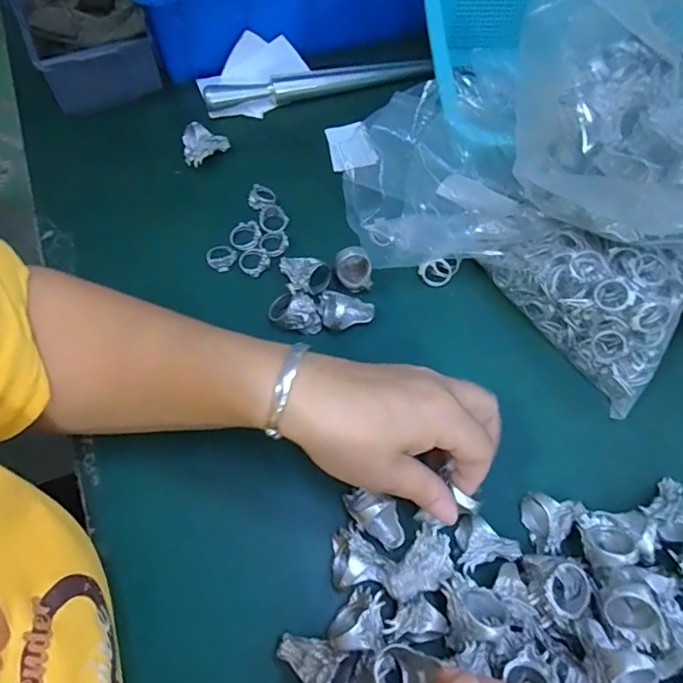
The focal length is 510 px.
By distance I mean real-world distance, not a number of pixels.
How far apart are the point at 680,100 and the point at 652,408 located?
7.74 inches

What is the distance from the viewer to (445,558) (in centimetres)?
26.9

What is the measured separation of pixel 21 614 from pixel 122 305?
0.503ft

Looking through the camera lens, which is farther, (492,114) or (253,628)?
(492,114)

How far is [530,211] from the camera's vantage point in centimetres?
35.2

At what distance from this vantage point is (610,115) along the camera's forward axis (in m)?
0.30

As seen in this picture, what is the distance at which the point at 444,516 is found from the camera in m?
0.27

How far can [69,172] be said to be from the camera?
16.84 inches

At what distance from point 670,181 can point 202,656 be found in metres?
0.37

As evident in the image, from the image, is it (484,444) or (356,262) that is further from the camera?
(356,262)

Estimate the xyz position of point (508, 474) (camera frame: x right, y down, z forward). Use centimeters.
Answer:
(10.6, 8.5, 32.3)

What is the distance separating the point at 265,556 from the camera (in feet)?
0.96

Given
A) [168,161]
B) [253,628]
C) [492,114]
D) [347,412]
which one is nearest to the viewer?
[347,412]

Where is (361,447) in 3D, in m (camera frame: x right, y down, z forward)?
(0.009, 0.050, 0.241)

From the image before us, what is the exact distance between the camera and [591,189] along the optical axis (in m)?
0.32

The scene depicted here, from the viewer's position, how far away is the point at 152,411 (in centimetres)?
26.7

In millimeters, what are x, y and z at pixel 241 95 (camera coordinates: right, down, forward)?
(-88, -217, 446)

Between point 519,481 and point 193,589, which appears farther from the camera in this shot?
point 519,481

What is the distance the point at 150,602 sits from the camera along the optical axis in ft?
0.93

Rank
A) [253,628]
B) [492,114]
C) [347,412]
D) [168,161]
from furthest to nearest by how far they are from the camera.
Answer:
[168,161], [492,114], [253,628], [347,412]

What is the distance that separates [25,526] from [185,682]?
13.1 cm

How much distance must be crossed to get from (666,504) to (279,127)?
0.41m

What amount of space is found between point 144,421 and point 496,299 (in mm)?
259
